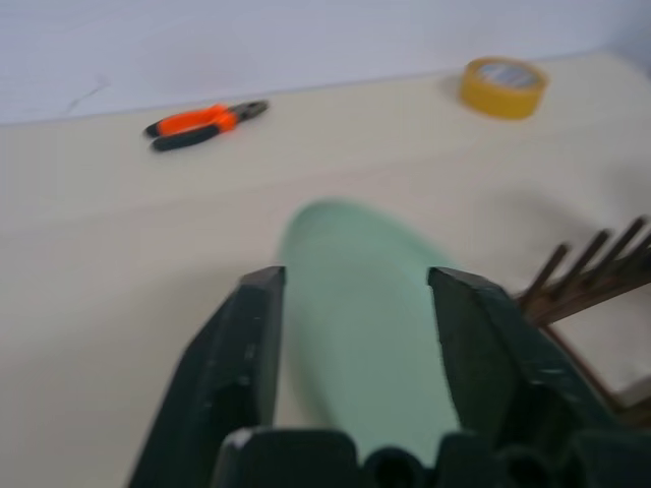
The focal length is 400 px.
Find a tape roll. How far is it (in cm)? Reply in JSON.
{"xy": [500, 86], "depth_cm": 51.0}
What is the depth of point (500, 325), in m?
0.07
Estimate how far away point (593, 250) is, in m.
0.33
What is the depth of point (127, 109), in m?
0.49
